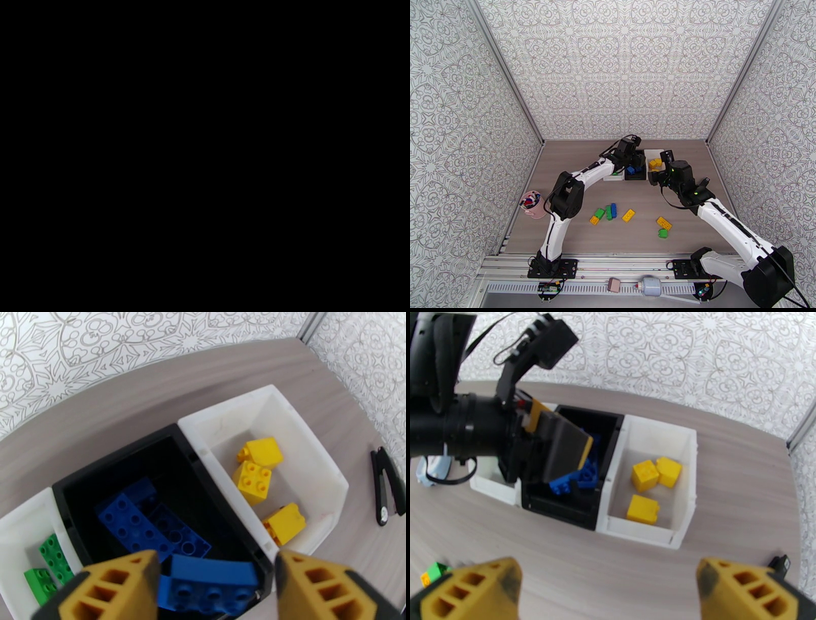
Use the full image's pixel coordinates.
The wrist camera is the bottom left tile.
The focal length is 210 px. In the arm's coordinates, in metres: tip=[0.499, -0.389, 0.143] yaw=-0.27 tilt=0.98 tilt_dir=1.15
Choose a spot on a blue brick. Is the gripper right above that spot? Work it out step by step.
Blue brick: pixel (208, 588)
Where the gripper would land: (187, 561)
Error right in the image ≈ -0.005 m (as if seen from straight overhead; perspective puts the point's pixel right of the landing spot)
Error up in the image ≈ -0.013 m
Image right, in the arm's axes = (cos(yaw), sin(yaw)) = (cos(-0.27), sin(-0.27)) = (0.964, -0.267)
Image up, in the arm's axes = (-sin(yaw), cos(yaw)) = (0.267, 0.964)
Move = error right × image right + error up × image up = -0.005 × (0.964, -0.267) + (-0.013) × (0.267, 0.964) = (-0.008, -0.011) m
Goal = tip + move = (0.499, -0.389) + (-0.008, -0.011) = (0.491, -0.400) m
Distance to move = √((-0.008)² + (-0.011)²) = 0.014 m
Lined up (within 0.02 m)? 0.014 < 0.02, so yes
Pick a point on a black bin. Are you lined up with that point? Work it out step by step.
Black bin: pixel (167, 443)
Where the gripper would land: (187, 561)
Error right in the image ≈ -0.029 m
Error up in the image ≈ 0.094 m
Image right, in the arm's axes = (cos(yaw), sin(yaw)) = (cos(-0.27), sin(-0.27)) = (0.964, -0.267)
Image up, in the arm's axes = (-sin(yaw), cos(yaw)) = (0.267, 0.964)
Move = error right × image right + error up × image up = -0.029 × (0.964, -0.267) + 0.094 × (0.267, 0.964) = (-0.003, 0.098) m
Goal = tip + move = (0.499, -0.389) + (-0.003, 0.098) = (0.496, -0.291) m
Distance to move = √((-0.003)² + 0.098²) = 0.098 m
Lined up (within 0.02 m)? 0.098 ≥ 0.02, so no
